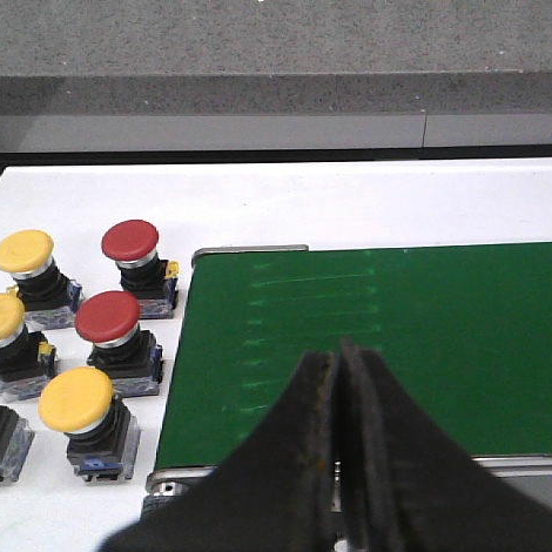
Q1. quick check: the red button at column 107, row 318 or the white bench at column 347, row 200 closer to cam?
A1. The red button.

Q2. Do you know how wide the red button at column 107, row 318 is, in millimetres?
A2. Roughly 37 mm.

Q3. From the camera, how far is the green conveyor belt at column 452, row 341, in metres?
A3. Roughly 0.338 m.

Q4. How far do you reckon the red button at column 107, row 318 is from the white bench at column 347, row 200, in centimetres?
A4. Roughly 25.2 cm.

